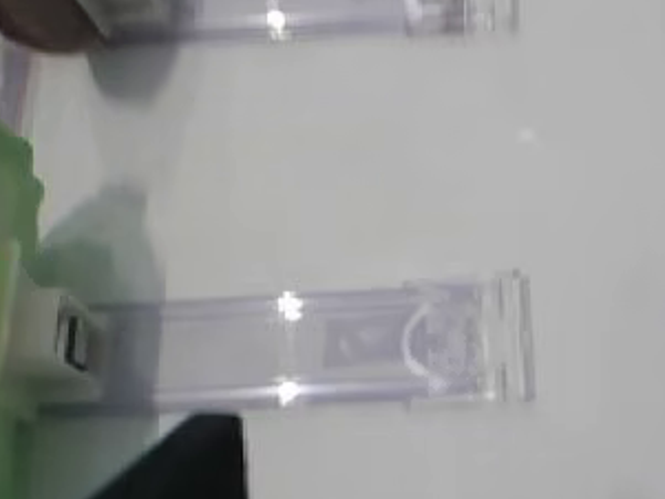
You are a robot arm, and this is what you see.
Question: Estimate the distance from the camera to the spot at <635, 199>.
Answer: The depth is 33 cm.

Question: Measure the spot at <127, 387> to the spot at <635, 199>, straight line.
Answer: 17 cm or so.

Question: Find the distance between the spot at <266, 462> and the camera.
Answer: Maybe 32 cm.

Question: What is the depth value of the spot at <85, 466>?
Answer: Somewhere near 33 cm.

